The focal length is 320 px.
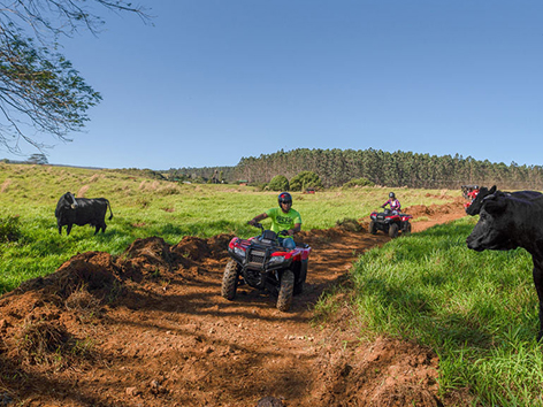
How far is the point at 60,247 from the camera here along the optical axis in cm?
772

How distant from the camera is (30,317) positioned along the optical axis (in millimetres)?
3414

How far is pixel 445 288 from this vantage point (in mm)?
4105

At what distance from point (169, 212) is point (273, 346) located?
1693 cm

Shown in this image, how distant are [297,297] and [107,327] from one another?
2.86 meters

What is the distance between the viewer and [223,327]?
4136 millimetres

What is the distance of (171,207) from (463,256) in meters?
20.0

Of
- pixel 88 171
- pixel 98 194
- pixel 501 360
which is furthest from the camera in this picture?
pixel 88 171

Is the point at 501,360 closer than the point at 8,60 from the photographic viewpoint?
Yes

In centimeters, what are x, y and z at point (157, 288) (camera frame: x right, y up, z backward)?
(-189, -140, -529)

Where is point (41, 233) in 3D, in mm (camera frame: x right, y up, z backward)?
(-6209, -828, -8704)

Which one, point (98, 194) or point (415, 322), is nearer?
point (415, 322)

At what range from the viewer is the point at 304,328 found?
13.8ft

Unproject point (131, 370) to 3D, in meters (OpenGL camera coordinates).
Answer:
(-1.34, -1.61, -3.07)

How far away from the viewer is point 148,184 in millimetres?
31718

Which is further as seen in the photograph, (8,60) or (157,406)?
(8,60)

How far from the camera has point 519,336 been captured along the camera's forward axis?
2.76 m

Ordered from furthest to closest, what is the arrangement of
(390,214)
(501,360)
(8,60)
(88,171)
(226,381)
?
(88,171)
(390,214)
(8,60)
(226,381)
(501,360)

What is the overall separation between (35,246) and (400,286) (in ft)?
25.5

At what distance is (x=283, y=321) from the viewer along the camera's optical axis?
4443 millimetres

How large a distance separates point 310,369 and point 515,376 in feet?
5.66

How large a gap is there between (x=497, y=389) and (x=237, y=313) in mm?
3181

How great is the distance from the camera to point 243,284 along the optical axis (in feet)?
17.8
